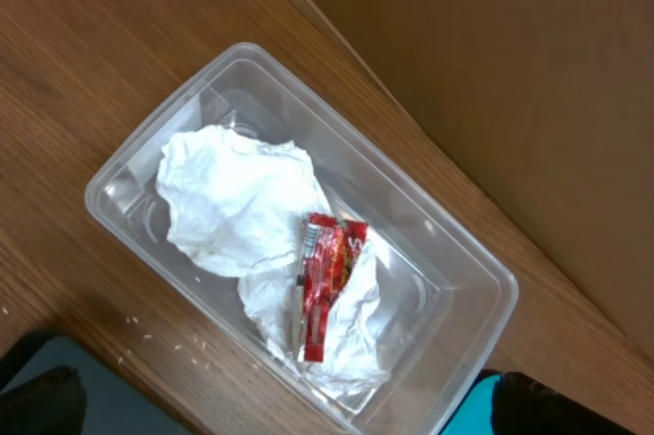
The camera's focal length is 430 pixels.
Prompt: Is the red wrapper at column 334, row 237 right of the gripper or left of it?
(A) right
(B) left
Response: (A)

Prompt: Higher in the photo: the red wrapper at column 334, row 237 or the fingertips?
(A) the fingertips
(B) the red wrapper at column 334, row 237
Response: (B)

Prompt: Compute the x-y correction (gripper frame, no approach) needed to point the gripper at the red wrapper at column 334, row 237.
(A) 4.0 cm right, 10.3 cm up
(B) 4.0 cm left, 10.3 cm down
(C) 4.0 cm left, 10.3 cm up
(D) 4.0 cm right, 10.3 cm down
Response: (D)

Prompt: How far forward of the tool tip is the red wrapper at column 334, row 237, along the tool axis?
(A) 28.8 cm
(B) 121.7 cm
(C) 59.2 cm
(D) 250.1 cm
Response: (A)

